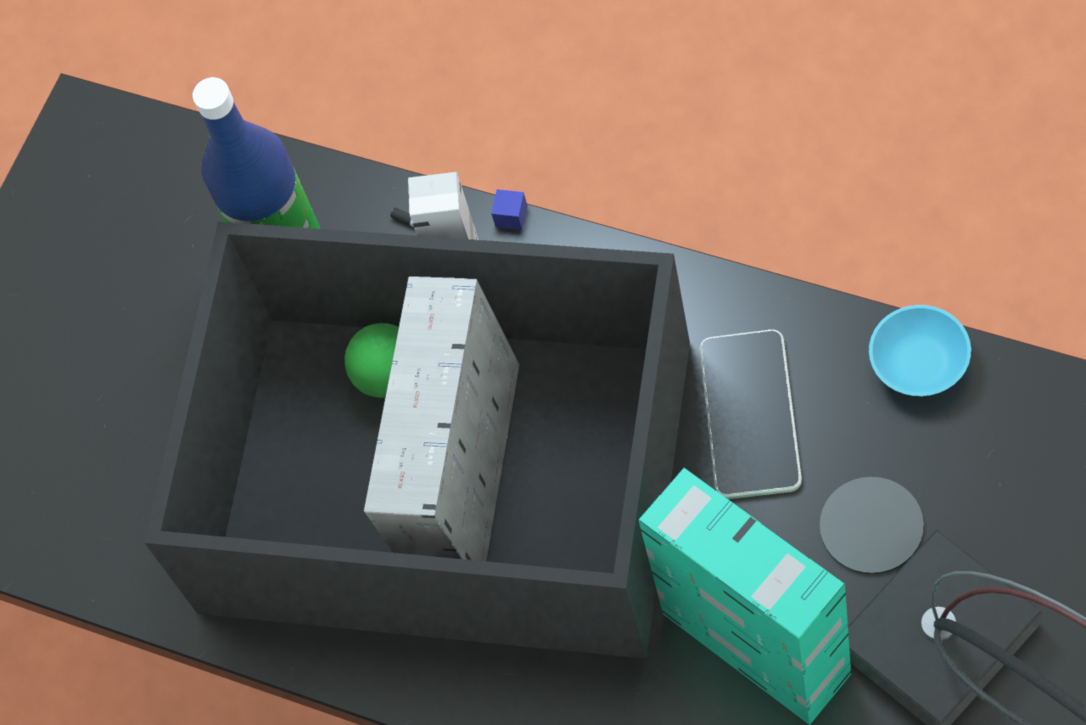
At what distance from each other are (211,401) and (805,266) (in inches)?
44.94

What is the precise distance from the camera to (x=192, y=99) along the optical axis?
131.55 inches

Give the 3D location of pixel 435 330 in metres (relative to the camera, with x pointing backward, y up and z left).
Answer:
(-2.100, 0.027, 0.090)

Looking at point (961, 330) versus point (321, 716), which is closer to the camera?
point (961, 330)

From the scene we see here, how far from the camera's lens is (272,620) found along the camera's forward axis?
86.11 inches

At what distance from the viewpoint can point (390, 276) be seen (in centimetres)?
219.6

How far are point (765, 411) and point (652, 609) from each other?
0.208m

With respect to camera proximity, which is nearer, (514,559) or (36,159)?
(514,559)

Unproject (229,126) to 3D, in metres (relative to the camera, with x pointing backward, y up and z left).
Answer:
(-2.100, 0.198, 0.263)

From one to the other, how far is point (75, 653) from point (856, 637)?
4.116ft

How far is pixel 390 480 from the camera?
6.715 feet

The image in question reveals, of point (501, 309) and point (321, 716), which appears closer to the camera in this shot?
point (501, 309)

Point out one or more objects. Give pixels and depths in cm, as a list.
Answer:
- ball (372,358): 221.4 cm
- block (509,209): 230.8 cm

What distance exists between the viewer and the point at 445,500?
80.76 inches

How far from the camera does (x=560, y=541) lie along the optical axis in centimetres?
218.4

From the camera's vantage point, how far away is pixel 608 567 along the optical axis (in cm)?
216.7

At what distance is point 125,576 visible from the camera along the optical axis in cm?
222.7

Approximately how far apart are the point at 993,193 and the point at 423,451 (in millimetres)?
1287
